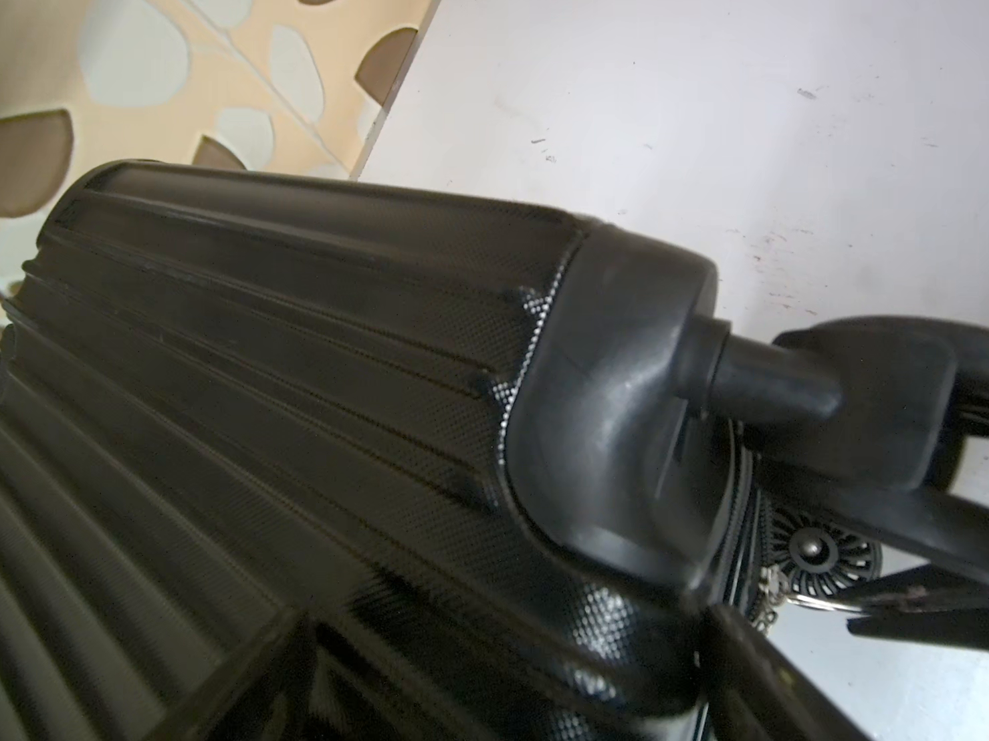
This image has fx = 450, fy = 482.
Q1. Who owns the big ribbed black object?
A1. Can't tell from the photo.

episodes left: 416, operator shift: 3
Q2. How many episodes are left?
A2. There are 416 episodes left.

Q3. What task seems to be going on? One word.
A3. Handling

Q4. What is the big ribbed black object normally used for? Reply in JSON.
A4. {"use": "carrying clothes and belongings when travelling"}

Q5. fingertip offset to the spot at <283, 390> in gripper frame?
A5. I can touch the spot at <283, 390> with my fingertips by moving 6.2 centimetres to the left, 2.8 centimetres up and 4.7 centimetres forward.

